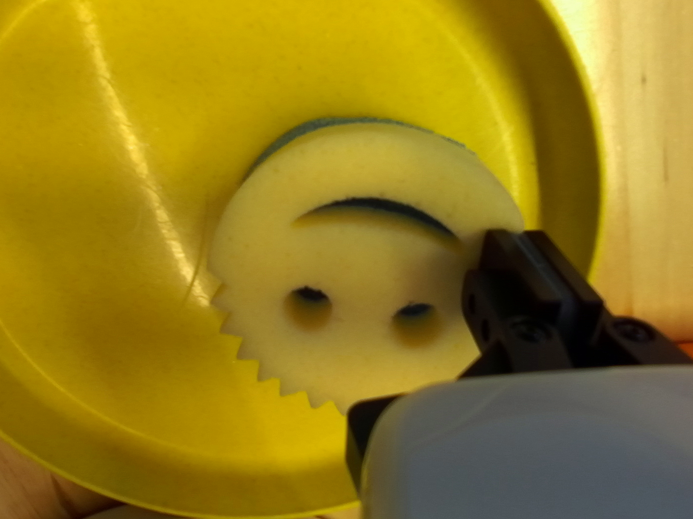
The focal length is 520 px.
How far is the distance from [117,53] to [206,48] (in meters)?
0.029

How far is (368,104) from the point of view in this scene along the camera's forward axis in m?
0.183

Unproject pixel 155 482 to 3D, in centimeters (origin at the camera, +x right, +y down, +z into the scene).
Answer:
(-8.6, 10.1, 22.4)

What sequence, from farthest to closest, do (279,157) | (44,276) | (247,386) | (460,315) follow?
(247,386) > (44,276) > (460,315) > (279,157)

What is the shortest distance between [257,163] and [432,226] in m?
0.069

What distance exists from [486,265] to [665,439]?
3.42 inches

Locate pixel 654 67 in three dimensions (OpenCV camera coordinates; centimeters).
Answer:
(11.0, -6.9, 19.5)

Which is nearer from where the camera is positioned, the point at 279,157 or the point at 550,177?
the point at 279,157

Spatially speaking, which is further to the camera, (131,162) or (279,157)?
(131,162)

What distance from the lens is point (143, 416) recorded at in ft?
0.735

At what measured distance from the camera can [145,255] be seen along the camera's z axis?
0.195 metres

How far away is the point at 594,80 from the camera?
7.62 inches

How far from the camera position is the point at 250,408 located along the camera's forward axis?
23.0 centimetres

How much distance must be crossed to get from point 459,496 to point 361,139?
0.324 feet

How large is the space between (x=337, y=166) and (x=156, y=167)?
77 mm

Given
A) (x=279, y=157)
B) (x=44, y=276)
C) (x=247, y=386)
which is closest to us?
(x=279, y=157)

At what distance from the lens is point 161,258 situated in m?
0.196

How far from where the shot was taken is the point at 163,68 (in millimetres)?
169

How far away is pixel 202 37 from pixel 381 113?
0.215 feet

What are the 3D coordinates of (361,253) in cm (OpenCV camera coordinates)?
(0.4, -0.2, 15.6)

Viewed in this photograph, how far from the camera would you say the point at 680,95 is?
20.0 centimetres

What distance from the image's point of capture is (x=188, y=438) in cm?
23.2

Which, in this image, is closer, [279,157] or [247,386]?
[279,157]
